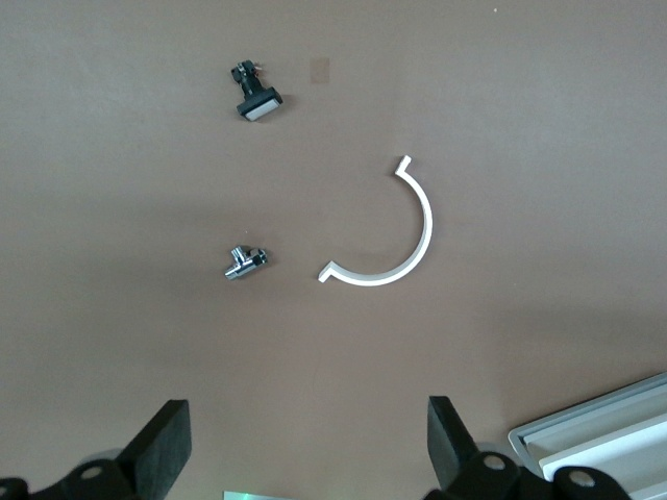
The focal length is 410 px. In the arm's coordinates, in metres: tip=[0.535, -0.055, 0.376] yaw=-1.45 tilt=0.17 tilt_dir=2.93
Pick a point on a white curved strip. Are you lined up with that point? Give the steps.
White curved strip: at (331, 270)
Where the gripper would land: (344, 230)
Error right in the picture ≈ -0.017 m
Error up in the picture ≈ -0.050 m
Picture right, in the arm's axes = (cos(yaw), sin(yaw)) = (cos(-1.45), sin(-1.45)) = (0.121, -0.993)
Picture up, in the arm's axes = (-sin(yaw), cos(yaw)) = (0.993, 0.121)
Move = error right * picture right + error up * picture up = -0.017 * (0.121, -0.993) + (-0.050) * (0.993, 0.121) = (-0.052, 0.011) m
New position = tip + move = (0.535, -0.055) + (-0.052, 0.011) = (0.483, -0.044) m
Length of the move = sqrt((-0.052)^2 + 0.011^2) = 0.053 m
Lined up (within 0.02 m)? 0.053 >= 0.02, so no
